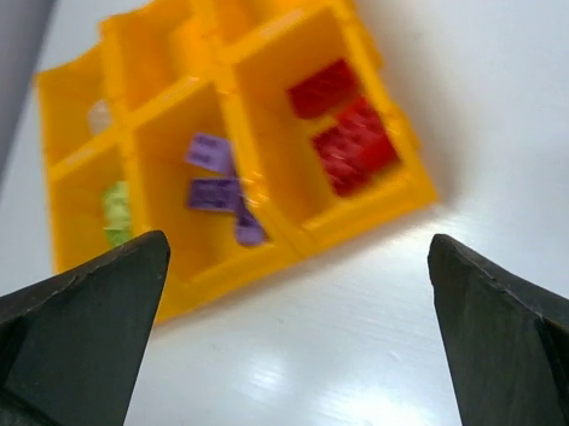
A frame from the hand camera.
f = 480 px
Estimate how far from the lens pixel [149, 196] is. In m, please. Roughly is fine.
Looks like 0.43 meters.
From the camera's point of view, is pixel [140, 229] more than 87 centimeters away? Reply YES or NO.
NO
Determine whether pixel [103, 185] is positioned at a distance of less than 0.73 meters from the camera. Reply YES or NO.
YES
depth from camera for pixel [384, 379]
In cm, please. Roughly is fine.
The depth is 37 centimeters.
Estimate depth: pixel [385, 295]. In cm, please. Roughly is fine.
Looks like 38 centimeters.
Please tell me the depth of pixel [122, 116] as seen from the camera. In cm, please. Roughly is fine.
It's about 46 centimeters away.
